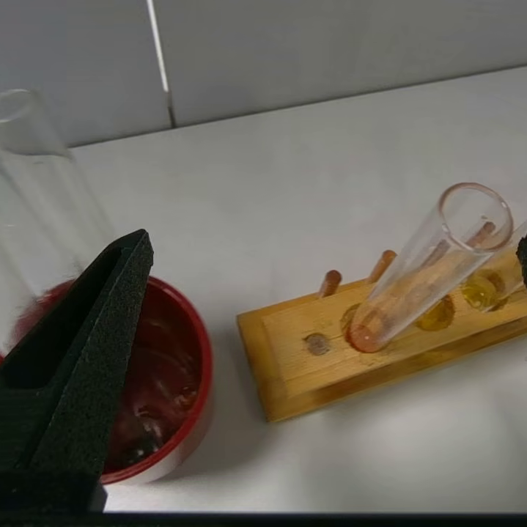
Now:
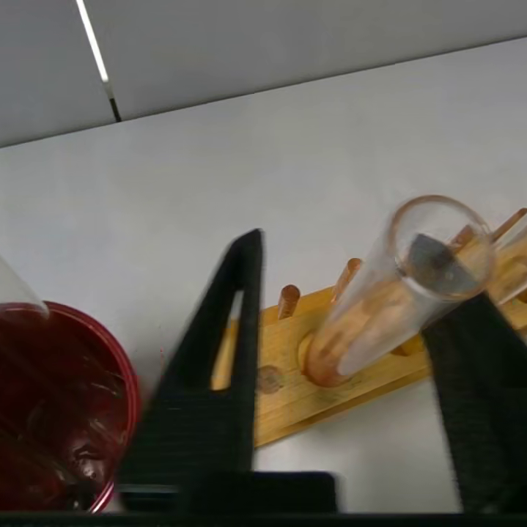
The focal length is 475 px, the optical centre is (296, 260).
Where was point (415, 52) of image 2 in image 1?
[441, 73]
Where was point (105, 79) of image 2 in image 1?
[166, 90]
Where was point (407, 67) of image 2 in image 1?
[433, 86]
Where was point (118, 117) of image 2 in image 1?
[174, 124]
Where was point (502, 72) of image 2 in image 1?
[521, 94]
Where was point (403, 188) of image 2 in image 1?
[427, 196]
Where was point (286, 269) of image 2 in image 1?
[321, 263]
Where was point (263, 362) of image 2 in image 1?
[312, 330]
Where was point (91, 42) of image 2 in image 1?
[160, 58]
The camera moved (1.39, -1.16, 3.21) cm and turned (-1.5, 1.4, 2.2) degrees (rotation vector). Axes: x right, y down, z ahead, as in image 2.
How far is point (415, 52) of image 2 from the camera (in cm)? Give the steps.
Same point in image 1: (441, 73)
Lens distortion: small
Corrected for the turn = (441, 73) rotated by (1.5, -1.4, -2.2) degrees = (422, 55)
Parallax in x = 422 - 415 = 7 px, too small to triangulate
Depth ≈ 35.1 cm
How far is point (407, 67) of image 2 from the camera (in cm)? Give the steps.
Same point in image 1: (433, 86)
Lens distortion: small
Corrected for the turn = (433, 86) rotated by (1.5, -1.4, -2.2) degrees = (415, 68)
Parallax in x = 415 - 407 = 8 px, too small to triangulate
Depth ≈ 35.2 cm
